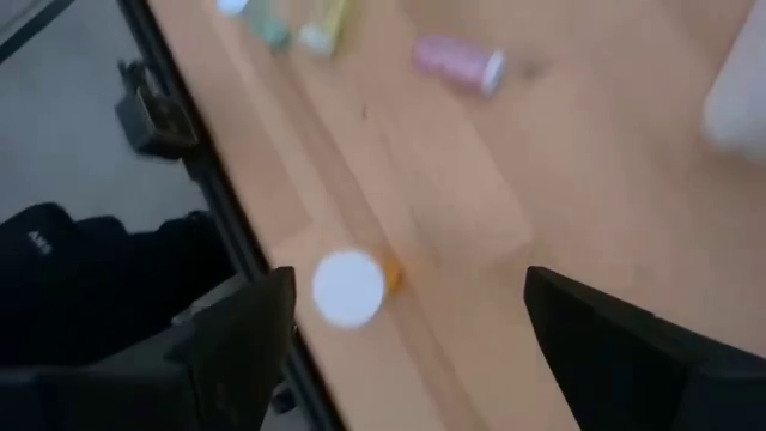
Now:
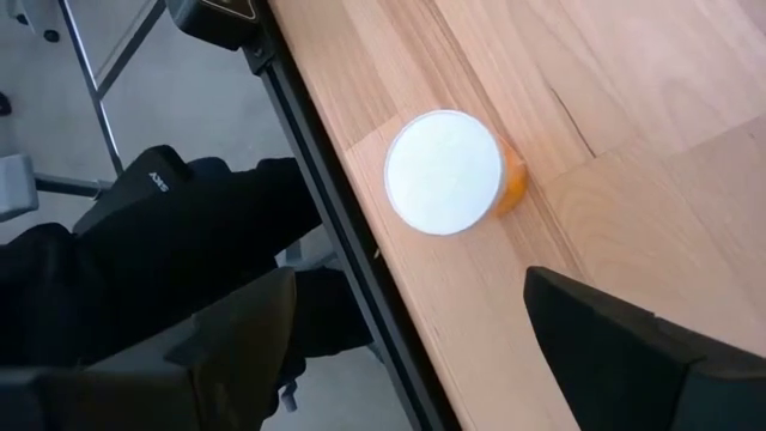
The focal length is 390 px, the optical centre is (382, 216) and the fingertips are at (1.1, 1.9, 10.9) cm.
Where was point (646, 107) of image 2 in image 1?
[468, 235]
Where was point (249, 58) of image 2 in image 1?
[189, 167]
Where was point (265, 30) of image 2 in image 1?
[203, 148]
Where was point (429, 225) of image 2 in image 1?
[343, 323]
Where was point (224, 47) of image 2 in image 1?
[164, 157]
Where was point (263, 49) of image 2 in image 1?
[201, 162]
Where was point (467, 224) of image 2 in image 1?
[365, 320]
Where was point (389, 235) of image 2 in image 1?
[311, 323]
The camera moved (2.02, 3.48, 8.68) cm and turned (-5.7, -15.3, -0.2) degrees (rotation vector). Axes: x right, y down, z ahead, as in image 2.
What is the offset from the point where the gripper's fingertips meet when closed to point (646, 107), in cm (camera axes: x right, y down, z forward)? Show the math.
Same point in image 1: (468, 235)
Lens distortion: small
Without the rotation = (468, 235) rotated by (5.7, 15.3, 0.2) degrees = (587, 196)
Shift in y = 196 − 107 = 89 px
Pixels from centre = 196 − 216 = -20 px
Depth = (focal length × move down − pixels from centre × move ahead) / shift = (390 × 3.48 − (-20) × 8.68) / 89 = (1357.2 − (-173.6)) / 89 = 1530.8 / 89 = 17.2 cm
Right of the camera ≈ 11.8 cm
Down from the camera ≈ -4.9 cm
Offset = (right, down, depth) − fingertips = (11.8, -4.9, 17.2) − (1.1, 1.9, 10.9) = (10.7, -6.8, 6.3) cm
Between the fingers? no
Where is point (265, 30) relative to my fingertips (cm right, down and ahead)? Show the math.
Same point in image 1: (203, 148)
Lens distortion: small
Without the rotation = (203, 148) rotated by (5.7, 15.3, 0.2) degrees = (316, 114)
Shift in y = 114 − 30 = 84 px
Pixels from centre = 114 − 216 = -102 px
Depth = (focal length × move down − pixels from centre × move ahead) / shift = (390 × 3.48 − (-102) × 8.68) / 84 = (1357.2 − (-885.36)) / 84 = 2242.56 / 84 = 26.7 cm
Right of the camera = (x − centre x) × depth / focal length = (265 − 382) × 26.7 / 390 = -8.0 cm
Down from the camera = (y − centre y) × depth / focal length = (30 − 216) × 26.7 / 390 = -12.7 cm
Offset = (right, down, depth) − fingertips = (-8.0, -12.7, 26.7) − (1.1, 1.9, 10.9) = (-9.1, -14.6, 15.8) cm
Between the fingers? no
